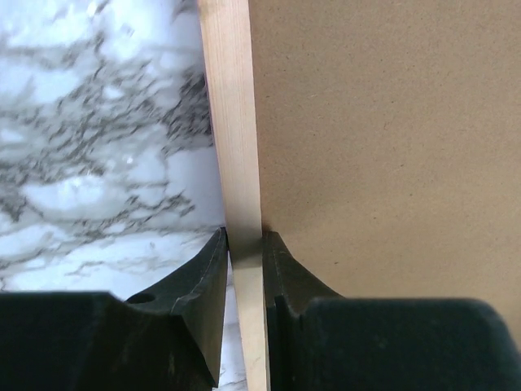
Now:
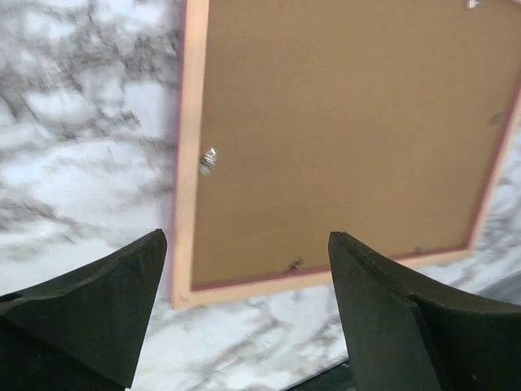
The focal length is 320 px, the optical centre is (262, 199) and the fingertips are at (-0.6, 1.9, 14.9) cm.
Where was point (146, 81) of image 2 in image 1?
[202, 147]
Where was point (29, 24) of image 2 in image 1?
[6, 84]
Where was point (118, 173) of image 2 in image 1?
[167, 271]
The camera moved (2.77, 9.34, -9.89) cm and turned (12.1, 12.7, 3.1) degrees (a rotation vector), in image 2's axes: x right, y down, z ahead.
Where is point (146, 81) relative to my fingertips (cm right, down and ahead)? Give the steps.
Match in image 1: (202, 147)
Lens distortion: small
With the camera's turn undone = (202, 147) rotated by (-12.1, -12.7, -3.1) degrees = (124, 220)
Parallax in y = 220 − 81 = 139 px
Pixels from centre = 220 − 199 = 21 px
Depth = (focal length × move down − pixels from centre × move ahead) ÷ parallax = (320 × 9.34 − 21 × (-9.89)) ÷ 139 = (2988.8 − (-207.69)) ÷ 139 = 3196.49 ÷ 139 = 23.0 cm
Right of the camera ≈ -8.5 cm
Down from the camera ≈ -8.6 cm
Offset = (right, down, depth) − fingertips = (-8.5, -8.6, 23.0) − (-0.6, 1.9, 14.9) = (-7.9, -10.5, 8.1) cm
Would the fingertips close on that exact spot? no
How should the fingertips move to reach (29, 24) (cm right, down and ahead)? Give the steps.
Match in image 1: (6, 84)
Lens distortion: small
With the camera's turn undone = (6, 84) rotated by (-12.1, -12.7, -3.1) degrees = (-123, 156)
Parallax in x = -123 − 29 = -152 px
Pixels from centre = -123 − 262 = -385 px
Depth = (focal length × move right − pixels from centre × move ahead) ÷ parallax = (320 × 2.77 − (-385) × (-9.89)) ÷ (-152) = (886.4 − 3807.65) ÷ (-152) = -2921.25 ÷ (-152) = 19.2 cm
Right of the camera ≈ -14.2 cm
Down from the camera ≈ -10.6 cm
Offset = (right, down, depth) − fingertips = (-14.2, -10.6, 19.2) − (-0.6, 1.9, 14.9) = (-13.6, -12.5, 4.3) cm
Would the fingertips close on that exact spot? no
